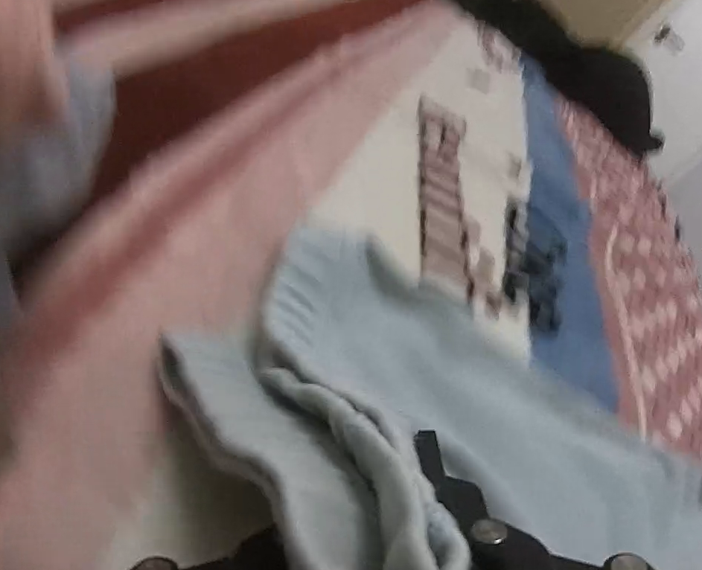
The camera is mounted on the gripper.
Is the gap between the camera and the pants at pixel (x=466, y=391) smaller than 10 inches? yes
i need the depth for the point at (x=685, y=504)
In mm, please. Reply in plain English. The point at (x=685, y=504) appears at a camera distance of 211 millimeters.
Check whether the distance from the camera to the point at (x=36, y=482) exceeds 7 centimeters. yes
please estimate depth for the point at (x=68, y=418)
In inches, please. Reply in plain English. Relative to the camera, the point at (x=68, y=418) sits at a depth of 4.6 inches.
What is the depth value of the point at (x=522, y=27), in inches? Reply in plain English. The camera sees the point at (x=522, y=27) at a depth of 32.2 inches.
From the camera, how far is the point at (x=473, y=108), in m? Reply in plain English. Measured from the camera, the point at (x=473, y=108) is 0.444 meters away.
